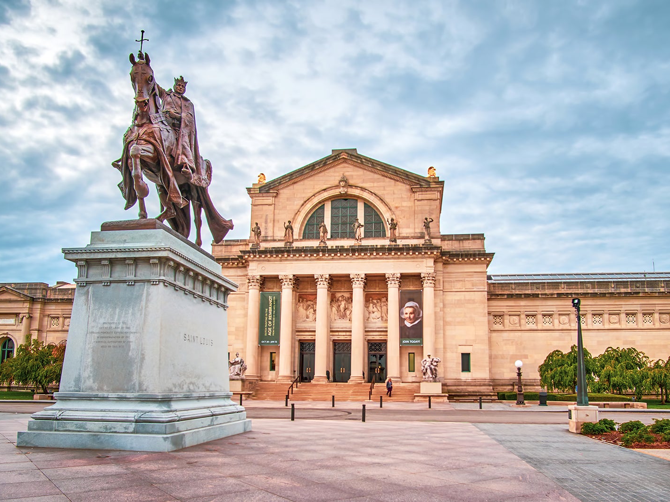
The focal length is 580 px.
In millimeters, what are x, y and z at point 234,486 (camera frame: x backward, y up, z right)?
(-7709, -3116, -1335)

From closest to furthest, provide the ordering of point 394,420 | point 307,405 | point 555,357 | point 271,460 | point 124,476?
point 124,476, point 271,460, point 394,420, point 307,405, point 555,357

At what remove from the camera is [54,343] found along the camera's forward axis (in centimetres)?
5737

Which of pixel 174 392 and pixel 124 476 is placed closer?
pixel 124 476

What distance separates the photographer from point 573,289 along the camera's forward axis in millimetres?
52030

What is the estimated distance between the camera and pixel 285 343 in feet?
157

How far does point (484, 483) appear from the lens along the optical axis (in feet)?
29.1

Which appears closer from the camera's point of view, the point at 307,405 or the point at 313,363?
the point at 307,405

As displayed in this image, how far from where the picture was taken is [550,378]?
143ft

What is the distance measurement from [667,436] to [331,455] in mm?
10025

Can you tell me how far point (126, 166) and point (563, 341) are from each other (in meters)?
46.7

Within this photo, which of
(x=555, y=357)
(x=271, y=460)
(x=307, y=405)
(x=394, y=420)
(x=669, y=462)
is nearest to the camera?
(x=271, y=460)

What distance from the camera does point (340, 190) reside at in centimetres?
5209

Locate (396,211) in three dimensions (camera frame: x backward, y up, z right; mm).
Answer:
(-51382, 3518, 5455)

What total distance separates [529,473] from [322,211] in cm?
4389

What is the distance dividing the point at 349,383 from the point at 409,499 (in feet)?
126

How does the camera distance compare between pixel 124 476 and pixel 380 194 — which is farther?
pixel 380 194

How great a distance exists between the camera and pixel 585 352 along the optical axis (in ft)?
144

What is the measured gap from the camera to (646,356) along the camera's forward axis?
44.6 metres

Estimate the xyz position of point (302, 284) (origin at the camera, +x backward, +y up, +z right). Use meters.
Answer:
(-51.29, -2.93, -2.87)

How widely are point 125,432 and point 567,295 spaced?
4810 centimetres

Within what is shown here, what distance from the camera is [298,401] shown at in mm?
40887

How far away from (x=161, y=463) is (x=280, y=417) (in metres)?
15.9
